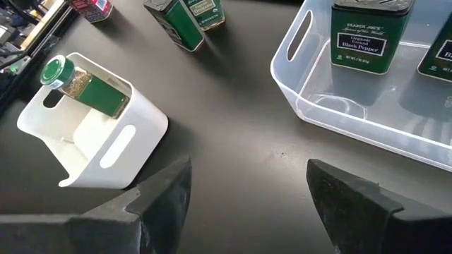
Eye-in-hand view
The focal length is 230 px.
Tell me the gap between the fingertips and the green-lidded jar at x=65, y=77. Use a full sentence. The Euclidean distance from the gripper fingertips to the green-lidded jar at x=65, y=77 is 29.1 cm.
How far are the gripper fingertips from the green tin at x=369, y=21? Reply in plain English. Distance from the fingertips to the green tin at x=369, y=21: 17.4 cm.
